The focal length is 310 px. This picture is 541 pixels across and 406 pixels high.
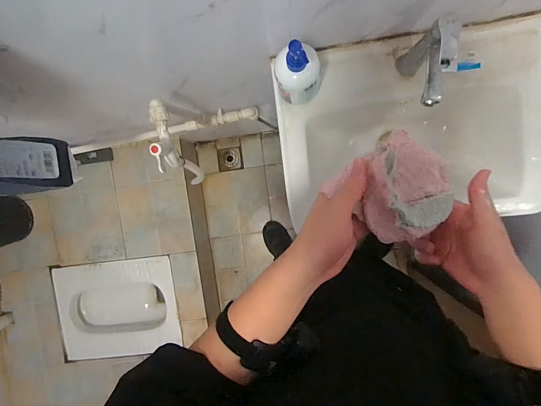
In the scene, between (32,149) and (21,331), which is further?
(21,331)

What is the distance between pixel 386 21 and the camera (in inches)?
20.96

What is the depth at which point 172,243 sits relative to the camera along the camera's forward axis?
1267 millimetres

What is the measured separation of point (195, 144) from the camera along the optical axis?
1.381 metres

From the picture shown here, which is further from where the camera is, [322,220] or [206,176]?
[206,176]

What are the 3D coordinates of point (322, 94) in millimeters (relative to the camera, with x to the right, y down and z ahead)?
(102, -212, 606)

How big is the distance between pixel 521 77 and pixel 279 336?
2.068 feet

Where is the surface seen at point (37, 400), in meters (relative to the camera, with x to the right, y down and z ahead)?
(-1.038, 0.877, 1.386)

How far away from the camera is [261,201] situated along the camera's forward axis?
57.52 inches

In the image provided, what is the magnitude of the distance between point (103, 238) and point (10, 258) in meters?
0.397

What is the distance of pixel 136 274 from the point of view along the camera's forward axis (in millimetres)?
1302

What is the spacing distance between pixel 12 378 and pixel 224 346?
154.5 cm

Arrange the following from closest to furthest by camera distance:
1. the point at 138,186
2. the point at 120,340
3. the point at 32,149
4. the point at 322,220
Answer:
the point at 322,220 < the point at 32,149 < the point at 138,186 < the point at 120,340

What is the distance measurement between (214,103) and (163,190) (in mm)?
477

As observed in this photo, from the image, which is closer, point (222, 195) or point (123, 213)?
point (123, 213)

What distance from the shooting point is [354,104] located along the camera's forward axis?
64.8 cm

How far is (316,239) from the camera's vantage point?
293mm

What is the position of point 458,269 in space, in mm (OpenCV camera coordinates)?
(225, 79, 371)

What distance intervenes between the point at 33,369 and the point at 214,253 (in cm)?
94.1

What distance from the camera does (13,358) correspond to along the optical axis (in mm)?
1329

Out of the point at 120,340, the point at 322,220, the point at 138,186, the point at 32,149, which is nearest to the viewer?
the point at 322,220

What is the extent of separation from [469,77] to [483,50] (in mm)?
51

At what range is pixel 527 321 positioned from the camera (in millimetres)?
320
